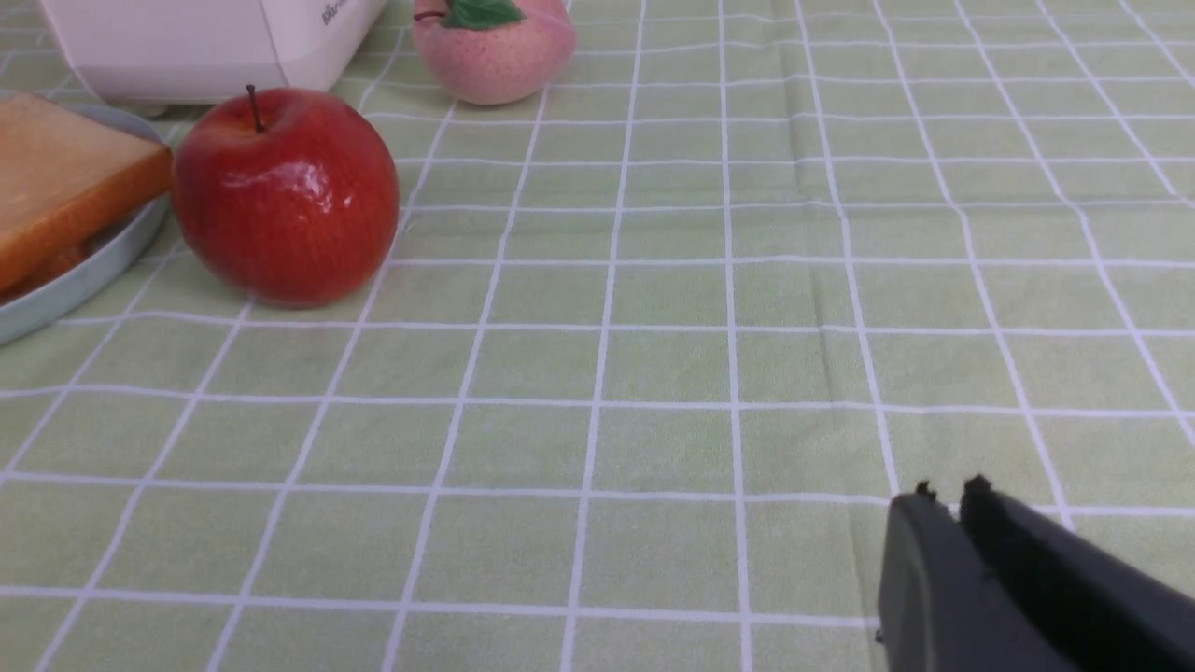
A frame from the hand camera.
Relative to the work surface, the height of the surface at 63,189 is 3.8 cm.
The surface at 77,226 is 2.8 cm above the work surface.
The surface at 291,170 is 6.4 cm above the work surface.
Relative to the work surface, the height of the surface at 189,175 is 6.3 cm.
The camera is 21.7 cm above the work surface.
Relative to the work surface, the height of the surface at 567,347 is 0.0 cm.
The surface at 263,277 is 2.8 cm above the work surface.
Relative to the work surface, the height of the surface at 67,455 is 0.0 cm.
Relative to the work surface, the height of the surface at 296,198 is 5.6 cm.
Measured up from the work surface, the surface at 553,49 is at 3.1 cm.
